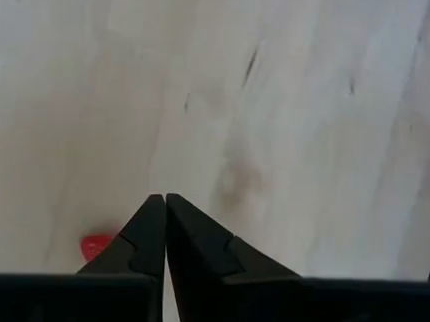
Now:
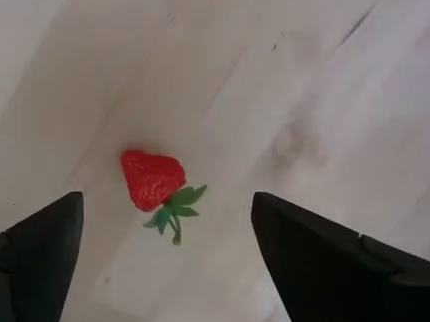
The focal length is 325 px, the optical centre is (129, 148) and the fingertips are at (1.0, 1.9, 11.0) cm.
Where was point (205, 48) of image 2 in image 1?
[125, 123]
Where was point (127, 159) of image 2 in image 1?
[86, 246]
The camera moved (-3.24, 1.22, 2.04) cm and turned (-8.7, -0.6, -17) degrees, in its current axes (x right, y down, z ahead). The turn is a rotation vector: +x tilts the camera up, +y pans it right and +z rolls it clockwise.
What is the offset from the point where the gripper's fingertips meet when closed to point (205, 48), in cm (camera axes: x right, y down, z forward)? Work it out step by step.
Same point in image 1: (125, 123)
Lens distortion: small
With the camera's turn undone = (125, 123) rotated by (8.7, 0.6, 17) degrees = (143, 74)
Disparity in x = 143 - 205 = -62 px
Pixels from centre = 143 - 129 = 14 px
Depth = (focal length · move right - pixels from centre · move ahead) / disparity = (325 · (-3.24) - 14 · 2.04) / (-62) = (-1053 - 28.56) / (-62) = -1081.56 / (-62) = 17.4 cm
Right of the camera = (x - centre x) · depth / focal length = (205 - 129) · 17.4 / 325 = 4.1 cm
Down from the camera = (y - centre y) · depth / focal length = (48 - 148) · 17.4 / 325 = -5.4 cm
Offset = (right, down, depth) - fingertips = (4.1, -5.4, 17.4) - (1.0, 1.9, 11.0) = (3.1, -7.3, 6.4) cm
Would the fingertips close on that exact spot? no
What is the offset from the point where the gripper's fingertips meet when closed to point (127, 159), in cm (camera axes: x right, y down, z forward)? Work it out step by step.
Same point in image 1: (86, 246)
Lens distortion: small
With the camera's turn undone = (86, 246) rotated by (8.7, 0.6, 17) degrees = (72, 179)
Disparity in x = 72 - 127 = -55 px
Pixels from centre = 72 - 129 = -57 px
Depth = (focal length · move right - pixels from centre · move ahead) / disparity = (325 · (-3.24) - (-57) · 2.04) / (-55) = (-1053 - (-116.28)) / (-55) = -936.72 / (-55) = 17.0 cm
Right of the camera = (x - centre x) · depth / focal length = (127 - 129) · 17.0 / 325 = -0.1 cm
Down from the camera = (y - centre y) · depth / focal length = (159 - 148) · 17.0 / 325 = 0.6 cm
Offset = (right, down, depth) - fingertips = (-0.1, 0.6, 17.0) - (1.0, 1.9, 11.0) = (-1.1, -1.3, 6.0) cm
Would the fingertips close on that exact spot? no
